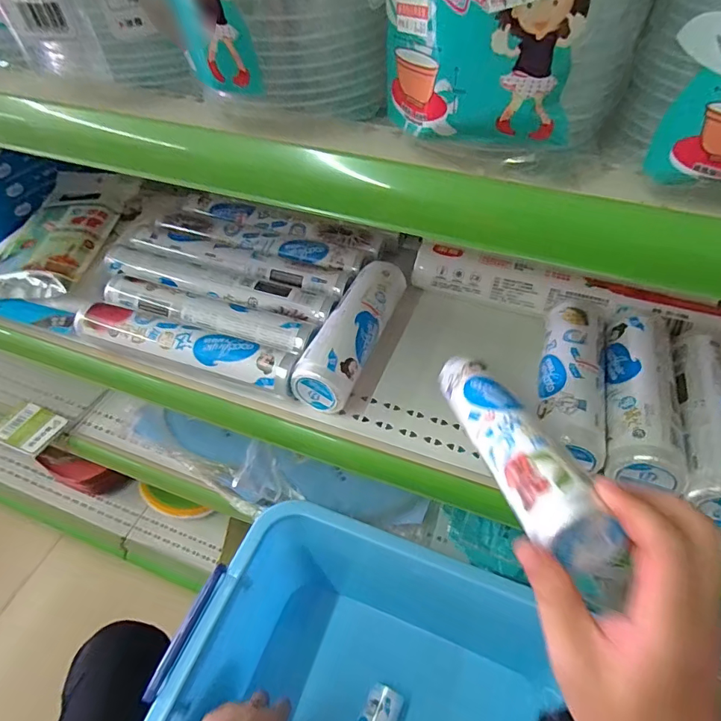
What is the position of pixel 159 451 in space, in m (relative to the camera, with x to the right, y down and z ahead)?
(-0.324, 0.146, 0.740)

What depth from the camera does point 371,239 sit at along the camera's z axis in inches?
23.62

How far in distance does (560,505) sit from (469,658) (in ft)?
2.019

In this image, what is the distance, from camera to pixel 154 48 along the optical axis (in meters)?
0.259

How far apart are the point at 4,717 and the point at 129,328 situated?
1688mm

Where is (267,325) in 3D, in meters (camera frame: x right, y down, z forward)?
(-0.099, -0.037, 0.491)

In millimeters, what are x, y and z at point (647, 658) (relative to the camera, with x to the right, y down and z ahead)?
(133, 139, 213)

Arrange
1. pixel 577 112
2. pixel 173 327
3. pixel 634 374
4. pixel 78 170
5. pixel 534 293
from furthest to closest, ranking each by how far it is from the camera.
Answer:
pixel 78 170 > pixel 534 293 > pixel 173 327 > pixel 634 374 > pixel 577 112

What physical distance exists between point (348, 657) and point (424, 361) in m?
0.539

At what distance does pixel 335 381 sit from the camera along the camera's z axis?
435 millimetres

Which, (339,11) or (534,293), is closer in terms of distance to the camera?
(339,11)

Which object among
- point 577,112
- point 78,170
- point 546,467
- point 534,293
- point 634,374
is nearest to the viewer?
point 577,112

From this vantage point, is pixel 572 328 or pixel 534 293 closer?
pixel 572 328

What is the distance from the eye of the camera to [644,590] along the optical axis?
221 millimetres

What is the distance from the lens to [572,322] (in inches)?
19.06

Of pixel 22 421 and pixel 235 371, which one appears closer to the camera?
pixel 235 371

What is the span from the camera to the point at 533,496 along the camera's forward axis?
27.0cm

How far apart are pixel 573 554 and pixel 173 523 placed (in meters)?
0.996

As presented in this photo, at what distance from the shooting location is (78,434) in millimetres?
772

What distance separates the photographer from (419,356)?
0.519 metres

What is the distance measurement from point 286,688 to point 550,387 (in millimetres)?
625

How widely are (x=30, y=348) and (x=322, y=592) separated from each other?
0.582 meters

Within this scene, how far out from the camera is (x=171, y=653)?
508 mm
